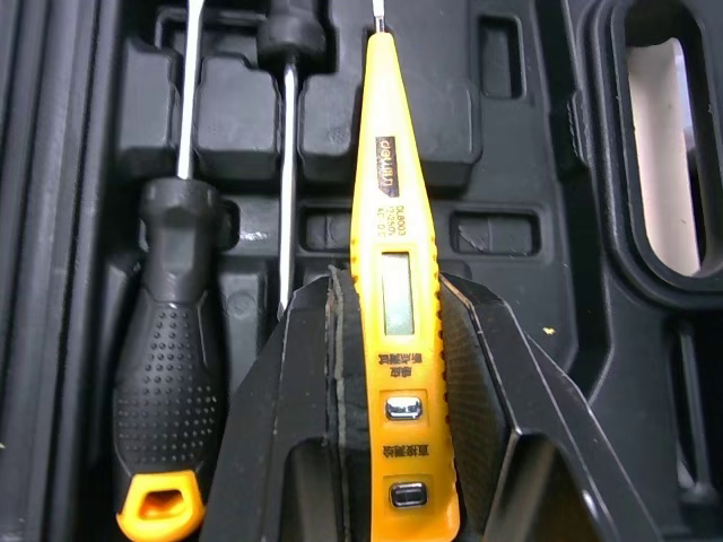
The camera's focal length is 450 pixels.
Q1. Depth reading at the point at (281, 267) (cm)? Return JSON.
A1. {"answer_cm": 12.4}

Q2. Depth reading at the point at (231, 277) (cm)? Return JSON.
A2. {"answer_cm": 12.3}

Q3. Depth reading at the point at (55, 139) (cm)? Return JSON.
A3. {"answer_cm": 10.7}

